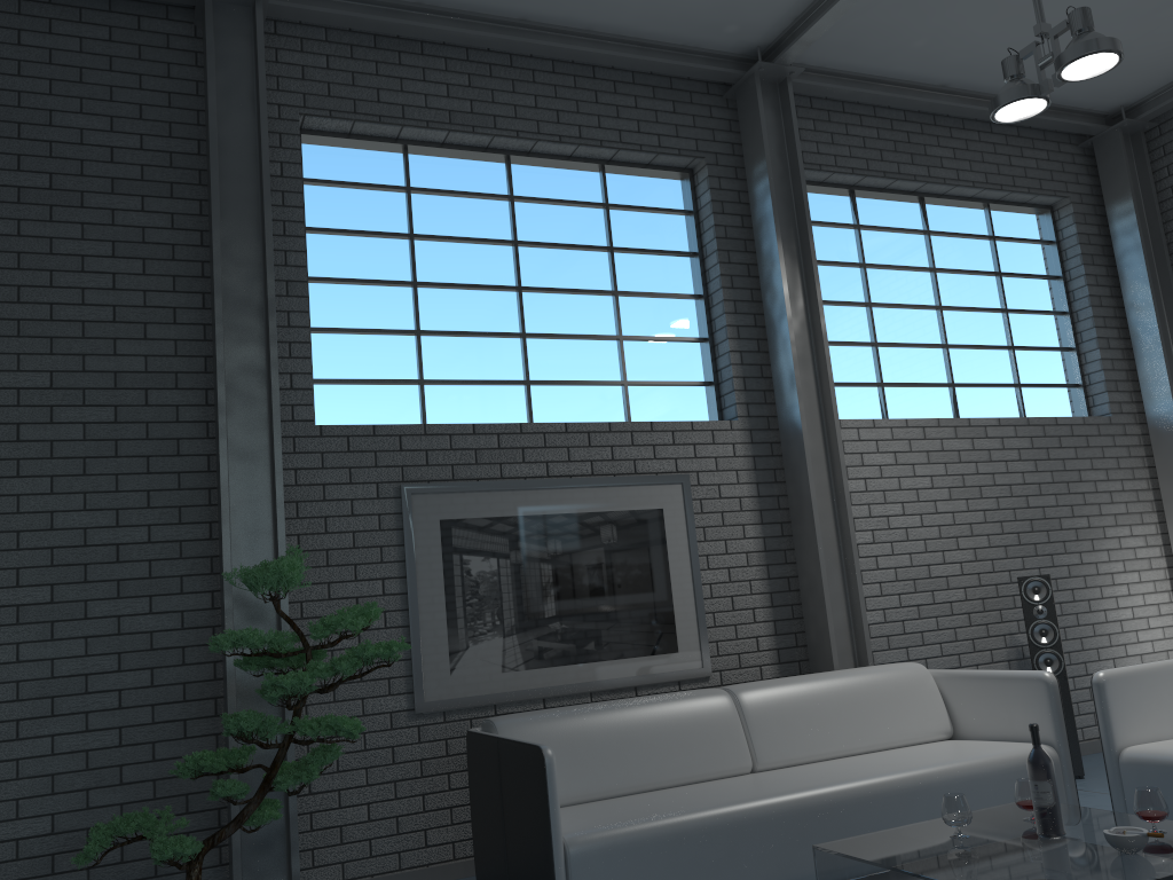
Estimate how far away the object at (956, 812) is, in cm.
304.6
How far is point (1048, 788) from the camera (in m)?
2.924
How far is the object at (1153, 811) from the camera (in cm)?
288.2
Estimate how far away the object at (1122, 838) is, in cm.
268.9
